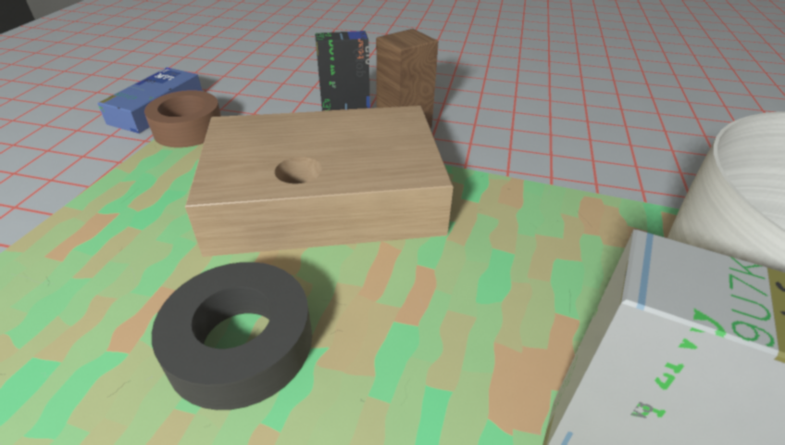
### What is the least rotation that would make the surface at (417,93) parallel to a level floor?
~90°

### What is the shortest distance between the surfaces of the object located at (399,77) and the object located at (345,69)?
~6 mm

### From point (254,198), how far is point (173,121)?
~128 mm

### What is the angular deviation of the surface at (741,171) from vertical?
~2°

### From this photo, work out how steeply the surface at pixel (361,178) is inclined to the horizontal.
~0°

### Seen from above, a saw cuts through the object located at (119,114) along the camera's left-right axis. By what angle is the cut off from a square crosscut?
~22°

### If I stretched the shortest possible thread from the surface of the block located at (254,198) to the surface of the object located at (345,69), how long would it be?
~28 mm

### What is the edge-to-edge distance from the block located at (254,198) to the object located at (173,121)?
~32 mm

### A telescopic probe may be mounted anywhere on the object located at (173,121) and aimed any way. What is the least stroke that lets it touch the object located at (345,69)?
~72 mm

